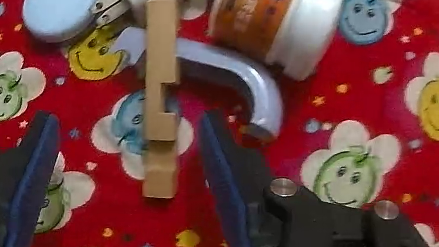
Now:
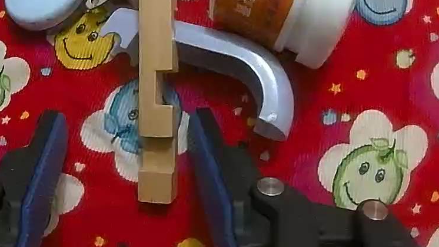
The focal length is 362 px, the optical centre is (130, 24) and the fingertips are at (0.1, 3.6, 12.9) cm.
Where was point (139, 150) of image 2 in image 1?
[143, 151]
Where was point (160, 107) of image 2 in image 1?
[163, 115]
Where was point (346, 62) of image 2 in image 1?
[329, 77]
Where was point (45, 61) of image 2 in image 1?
[59, 71]
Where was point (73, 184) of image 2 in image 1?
[85, 182]
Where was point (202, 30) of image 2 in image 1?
[202, 46]
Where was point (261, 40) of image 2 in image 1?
[254, 55]
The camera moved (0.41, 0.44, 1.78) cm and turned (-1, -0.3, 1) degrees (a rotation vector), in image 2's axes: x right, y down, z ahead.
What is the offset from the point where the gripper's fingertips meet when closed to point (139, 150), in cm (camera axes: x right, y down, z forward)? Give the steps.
Match in image 1: (143, 151)
Lens distortion: small
Without the rotation = (143, 151) rotated by (1, 0.3, -1) degrees = (147, 144)
Disparity in x = 147 − 139 = 8 px, too small to triangulate
Depth ≈ 12.3 cm
Right of the camera ≈ 0.3 cm
Down from the camera ≈ 4.5 cm
Offset = (right, down, depth) − fingertips = (0.3, 4.5, 12.3) − (0.1, 3.6, 12.9) = (0.2, 0.9, -0.6) cm
If I closed now, would that point be between the fingertips? yes
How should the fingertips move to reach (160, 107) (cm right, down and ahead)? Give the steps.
Match in image 1: (163, 115)
Lens distortion: small
Without the rotation = (163, 115) rotated by (1, 0.3, -1) degrees = (166, 108)
Disparity in x = 166 − 160 = 6 px, too small to triangulate
Depth ≈ 11.2 cm
Right of the camera = (x − centre x) × depth / focal length = (160 − 130) × 11.2 / 362 = 0.9 cm
Down from the camera = (y − centre y) × depth / focal length = (107 − 24) × 11.2 / 362 = 2.6 cm
Offset = (right, down, depth) − fingertips = (0.9, 2.6, 11.2) − (0.1, 3.6, 12.9) = (0.8, -1.0, -1.7) cm
If I closed now, would that point be between the fingertips? maybe
